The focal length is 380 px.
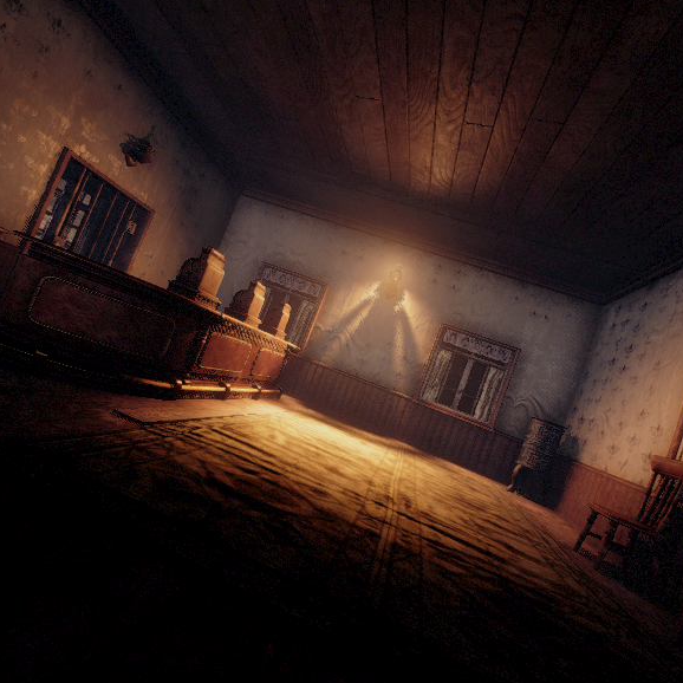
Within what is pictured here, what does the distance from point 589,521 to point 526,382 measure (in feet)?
11.9

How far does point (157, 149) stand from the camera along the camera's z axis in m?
6.28

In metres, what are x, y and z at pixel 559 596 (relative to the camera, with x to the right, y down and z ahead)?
(1.39, 1.62, 2.31)

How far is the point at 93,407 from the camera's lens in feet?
9.02

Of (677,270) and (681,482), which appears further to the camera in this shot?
(677,270)

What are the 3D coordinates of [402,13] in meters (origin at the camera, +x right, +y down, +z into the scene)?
(0.53, -2.84, 3.34)

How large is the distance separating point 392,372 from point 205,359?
418 cm

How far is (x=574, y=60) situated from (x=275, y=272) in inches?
242

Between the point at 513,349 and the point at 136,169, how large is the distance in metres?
7.09

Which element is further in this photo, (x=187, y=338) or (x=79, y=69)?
(x=79, y=69)

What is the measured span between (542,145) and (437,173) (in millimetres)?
1512

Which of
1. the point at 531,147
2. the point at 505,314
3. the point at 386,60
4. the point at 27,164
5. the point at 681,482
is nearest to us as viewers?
the point at 681,482

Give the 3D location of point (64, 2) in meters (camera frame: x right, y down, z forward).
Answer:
(-3.12, -3.81, 4.49)

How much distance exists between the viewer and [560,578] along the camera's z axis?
8.73ft

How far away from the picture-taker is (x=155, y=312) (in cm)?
351

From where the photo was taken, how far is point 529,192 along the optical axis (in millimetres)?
4947

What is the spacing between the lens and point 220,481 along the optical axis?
7.03 feet

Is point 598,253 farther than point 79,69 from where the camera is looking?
Yes

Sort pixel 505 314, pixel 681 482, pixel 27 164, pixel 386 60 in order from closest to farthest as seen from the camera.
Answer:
1. pixel 681 482
2. pixel 386 60
3. pixel 27 164
4. pixel 505 314

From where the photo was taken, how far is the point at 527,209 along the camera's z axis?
210 inches

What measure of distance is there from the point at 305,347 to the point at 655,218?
593 centimetres

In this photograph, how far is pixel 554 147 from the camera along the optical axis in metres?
4.07

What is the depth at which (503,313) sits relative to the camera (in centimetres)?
728
